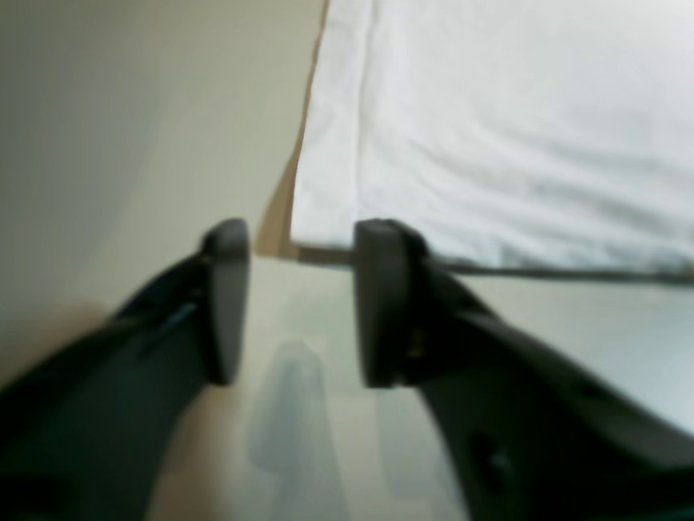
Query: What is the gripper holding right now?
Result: Nothing, it's open and empty.
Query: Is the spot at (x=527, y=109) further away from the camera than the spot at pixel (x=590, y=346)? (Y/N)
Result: Y
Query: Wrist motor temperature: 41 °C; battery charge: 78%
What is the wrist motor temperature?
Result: The wrist motor temperature is 41 °C.
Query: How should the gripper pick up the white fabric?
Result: Pinch an edge or corner gently.
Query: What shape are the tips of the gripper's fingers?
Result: Flat and roughly rectangular.
